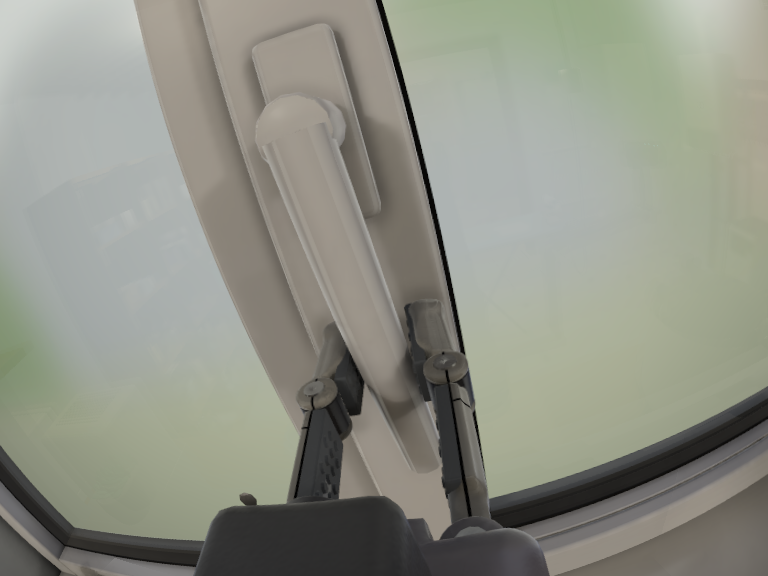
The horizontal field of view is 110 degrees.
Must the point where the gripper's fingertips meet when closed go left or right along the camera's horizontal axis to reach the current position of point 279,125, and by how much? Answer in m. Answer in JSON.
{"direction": "left", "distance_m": 0.026}

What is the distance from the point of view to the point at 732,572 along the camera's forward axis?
220 millimetres

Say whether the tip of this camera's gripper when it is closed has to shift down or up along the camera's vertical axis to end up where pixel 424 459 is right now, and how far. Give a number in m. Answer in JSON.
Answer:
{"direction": "down", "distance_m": 0.039}

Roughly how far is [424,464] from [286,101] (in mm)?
123

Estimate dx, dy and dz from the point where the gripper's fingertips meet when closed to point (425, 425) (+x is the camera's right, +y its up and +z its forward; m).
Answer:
(0.013, -0.024, -0.002)

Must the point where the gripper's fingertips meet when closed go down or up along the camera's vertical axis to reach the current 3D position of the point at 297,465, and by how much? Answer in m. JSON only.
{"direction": "down", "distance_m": 0.019}

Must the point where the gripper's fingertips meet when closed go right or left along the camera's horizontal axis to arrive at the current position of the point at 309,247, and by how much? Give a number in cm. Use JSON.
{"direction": "left", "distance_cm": 1.9}

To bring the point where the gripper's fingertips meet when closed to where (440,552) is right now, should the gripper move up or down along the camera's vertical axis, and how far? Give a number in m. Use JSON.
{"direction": "down", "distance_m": 0.016}

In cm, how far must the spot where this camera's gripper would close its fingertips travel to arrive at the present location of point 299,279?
4.9

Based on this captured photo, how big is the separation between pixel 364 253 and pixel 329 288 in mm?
13

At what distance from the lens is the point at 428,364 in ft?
0.34

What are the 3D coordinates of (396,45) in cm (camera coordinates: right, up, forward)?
(0.7, 13.6, 19.5)

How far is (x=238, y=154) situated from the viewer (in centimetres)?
15.3

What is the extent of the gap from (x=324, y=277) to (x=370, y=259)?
0.041ft

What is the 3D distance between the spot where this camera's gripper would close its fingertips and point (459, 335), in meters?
0.09

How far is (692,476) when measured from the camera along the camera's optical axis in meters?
0.27

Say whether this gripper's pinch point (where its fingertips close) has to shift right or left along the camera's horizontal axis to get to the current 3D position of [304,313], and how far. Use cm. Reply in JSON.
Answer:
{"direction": "left", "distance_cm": 3.3}

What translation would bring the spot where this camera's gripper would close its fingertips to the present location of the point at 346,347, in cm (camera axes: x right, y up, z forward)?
(-1.2, 0.3, -0.5)

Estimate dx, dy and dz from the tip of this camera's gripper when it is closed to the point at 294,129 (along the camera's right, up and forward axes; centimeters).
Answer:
(-2.2, 5.9, -3.9)

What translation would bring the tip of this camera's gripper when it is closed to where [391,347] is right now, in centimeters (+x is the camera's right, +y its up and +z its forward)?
(0.1, 0.5, -1.9)
